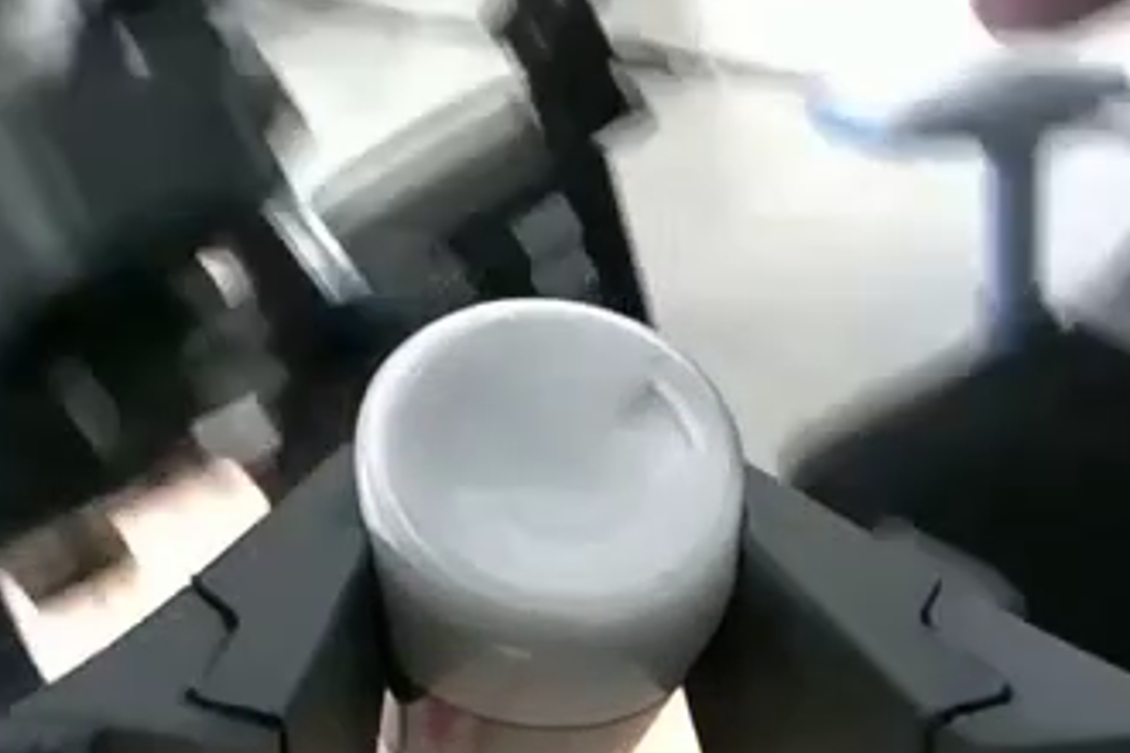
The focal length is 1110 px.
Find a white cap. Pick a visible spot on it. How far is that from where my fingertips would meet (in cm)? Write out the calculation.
Where the fingertips would meet: at (534, 485), depth ≈ 11.0 cm
White cap: at (546, 446), depth ≈ 8.7 cm
Ahead = object depth - fingertip depth = 8.7 - 11.0 = -2.3 cm
Right of the fingertips ≈ -0.1 cm
Down from the fingertips ≈ -0.7 cm
Total distance = √(ahead² + right² + down²) = √((-2.3)² + (-0.1)² + (-0.7)²) = 2.4 cm
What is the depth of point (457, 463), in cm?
8.5
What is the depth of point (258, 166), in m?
0.188
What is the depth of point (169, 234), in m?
0.185
